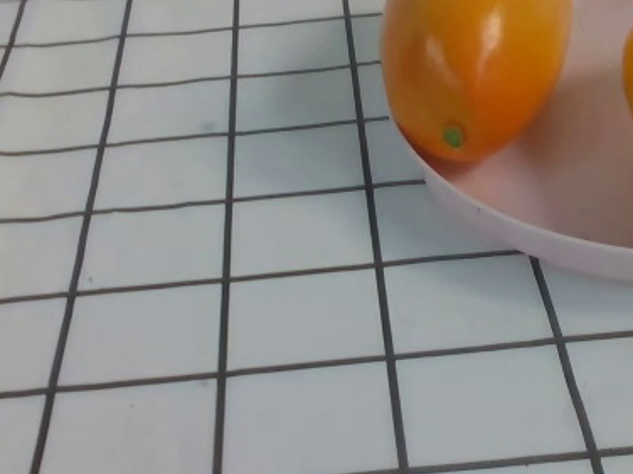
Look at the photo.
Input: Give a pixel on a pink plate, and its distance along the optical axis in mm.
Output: [561, 205], 328 millimeters
